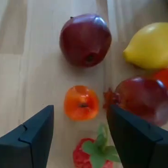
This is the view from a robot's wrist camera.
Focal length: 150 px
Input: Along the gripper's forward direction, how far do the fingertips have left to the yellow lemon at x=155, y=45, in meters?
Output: 0.035 m
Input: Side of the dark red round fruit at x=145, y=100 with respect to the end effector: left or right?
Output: right
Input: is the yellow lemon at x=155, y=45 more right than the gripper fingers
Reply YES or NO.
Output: YES
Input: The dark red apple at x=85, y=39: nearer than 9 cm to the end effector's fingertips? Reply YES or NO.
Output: YES
